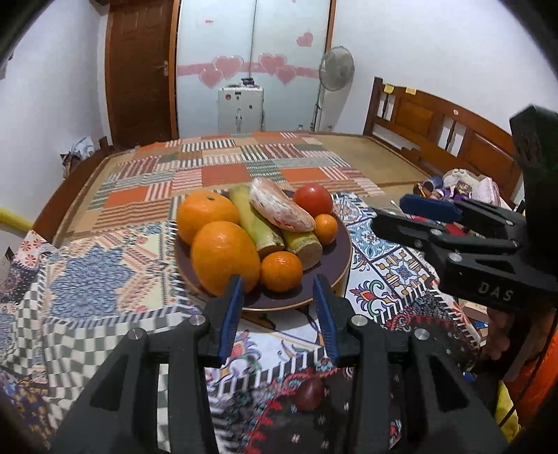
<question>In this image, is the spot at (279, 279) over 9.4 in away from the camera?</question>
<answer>no</answer>
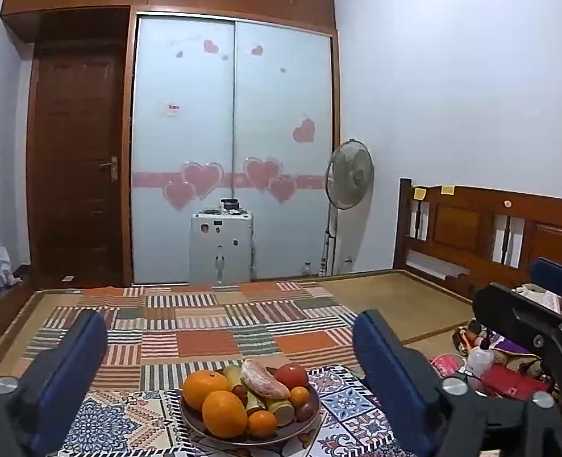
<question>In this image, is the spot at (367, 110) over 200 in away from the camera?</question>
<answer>no</answer>
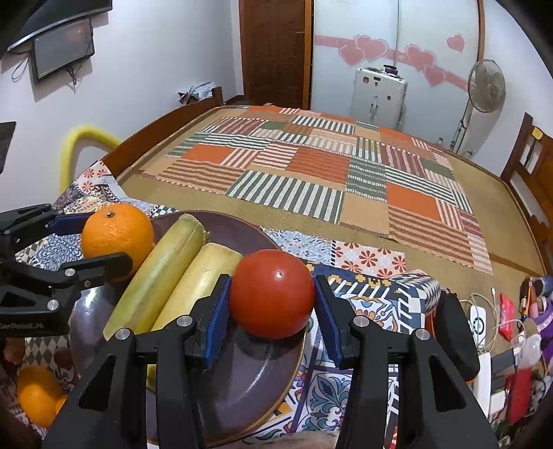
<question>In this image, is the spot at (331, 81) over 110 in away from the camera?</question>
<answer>no</answer>
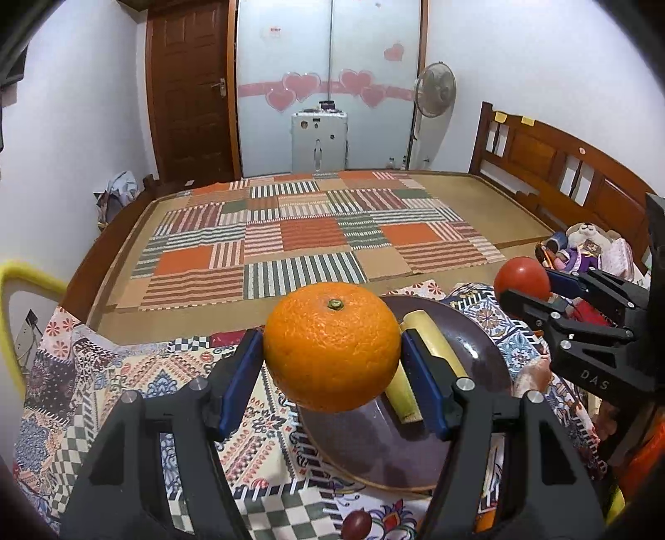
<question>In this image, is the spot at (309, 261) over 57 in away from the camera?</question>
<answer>no</answer>
